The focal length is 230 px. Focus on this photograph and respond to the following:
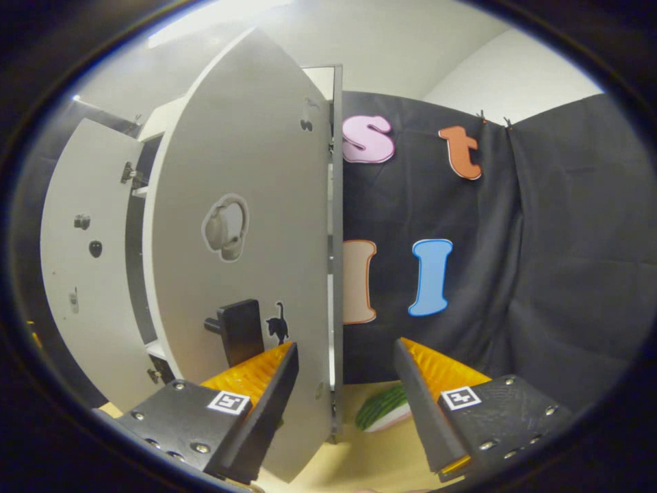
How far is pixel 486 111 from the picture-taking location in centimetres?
71.3

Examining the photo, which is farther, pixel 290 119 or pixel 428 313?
pixel 428 313

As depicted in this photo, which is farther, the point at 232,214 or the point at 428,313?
the point at 428,313

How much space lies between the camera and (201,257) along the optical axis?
0.114 m

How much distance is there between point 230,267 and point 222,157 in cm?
8.5

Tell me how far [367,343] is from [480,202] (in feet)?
2.373

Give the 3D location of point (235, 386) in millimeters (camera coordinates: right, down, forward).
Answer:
(-46, 76, 78)

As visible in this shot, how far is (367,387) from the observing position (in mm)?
698

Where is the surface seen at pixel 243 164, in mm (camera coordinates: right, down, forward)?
(-65, -69, 145)

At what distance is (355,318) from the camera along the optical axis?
0.685 metres

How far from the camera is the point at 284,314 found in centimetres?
19.3

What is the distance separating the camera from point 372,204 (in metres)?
0.668

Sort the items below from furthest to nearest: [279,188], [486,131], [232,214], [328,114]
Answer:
1. [486,131]
2. [328,114]
3. [279,188]
4. [232,214]

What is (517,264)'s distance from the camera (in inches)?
25.28

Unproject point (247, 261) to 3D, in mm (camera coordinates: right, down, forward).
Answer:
(-60, 13, 153)

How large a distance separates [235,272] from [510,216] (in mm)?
945

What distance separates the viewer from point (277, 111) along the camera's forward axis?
0.572ft

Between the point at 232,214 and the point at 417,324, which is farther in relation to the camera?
the point at 417,324

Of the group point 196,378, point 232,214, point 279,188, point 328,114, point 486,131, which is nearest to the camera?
point 196,378

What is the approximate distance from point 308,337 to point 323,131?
1.087 feet

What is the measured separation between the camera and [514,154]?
632 millimetres

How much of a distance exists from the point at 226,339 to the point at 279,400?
0.049 meters

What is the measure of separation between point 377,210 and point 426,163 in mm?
275
